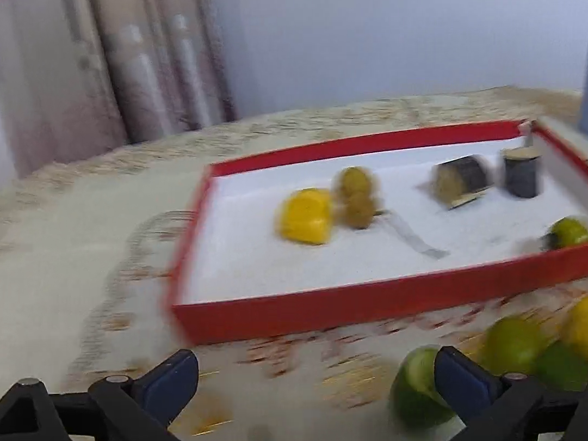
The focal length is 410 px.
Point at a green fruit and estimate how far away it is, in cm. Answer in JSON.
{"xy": [515, 341], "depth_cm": 17.0}
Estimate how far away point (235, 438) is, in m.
0.18
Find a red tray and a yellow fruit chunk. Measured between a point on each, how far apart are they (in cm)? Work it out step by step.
Red tray: at (261, 316), depth ≈ 21.7 cm
Yellow fruit chunk: at (307, 213), depth ≈ 28.3 cm
Difference in the image plane ≈ 6.7 cm
Depth difference = 28.3 - 21.7 = 6.6 cm
Distance = √(difference in the image plane² + depth difference²) = √(6.7² + 6.6²) = 9.4 cm
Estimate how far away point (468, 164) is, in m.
0.29
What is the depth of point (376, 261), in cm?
26.9
